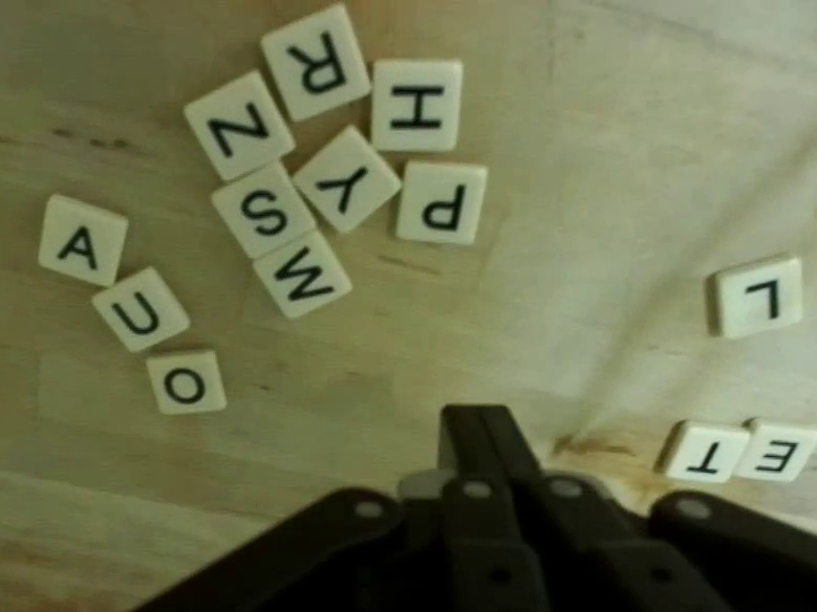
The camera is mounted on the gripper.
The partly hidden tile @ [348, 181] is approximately 1.9 centimetres in width.
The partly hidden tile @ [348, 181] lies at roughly 17.7 centimetres from the camera.
